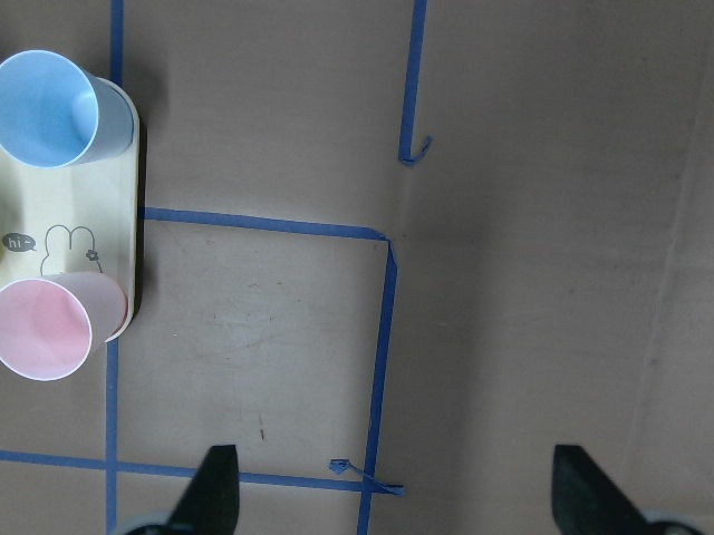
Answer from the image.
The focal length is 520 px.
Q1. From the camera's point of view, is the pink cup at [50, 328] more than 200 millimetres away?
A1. Yes.

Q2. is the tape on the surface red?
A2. no, the tape is blue

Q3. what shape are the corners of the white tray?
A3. rounded

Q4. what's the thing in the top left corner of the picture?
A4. a light blue cup

